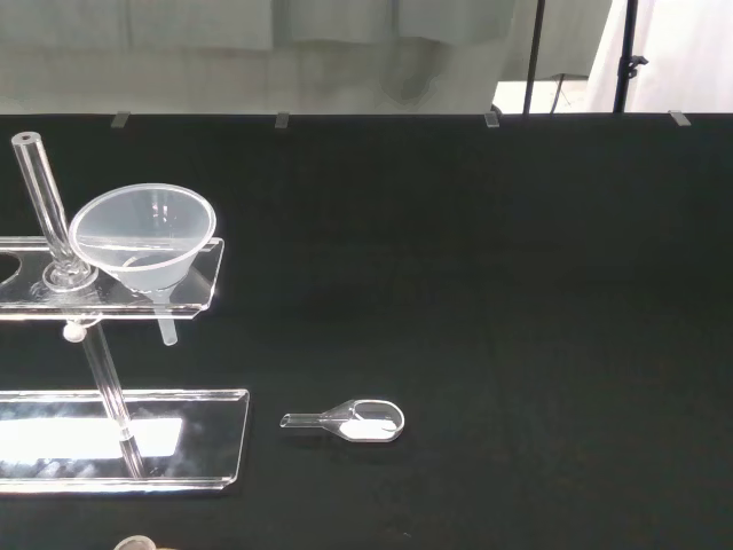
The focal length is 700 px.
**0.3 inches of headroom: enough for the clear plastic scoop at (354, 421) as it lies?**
No.

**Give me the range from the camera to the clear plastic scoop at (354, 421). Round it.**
24 inches.

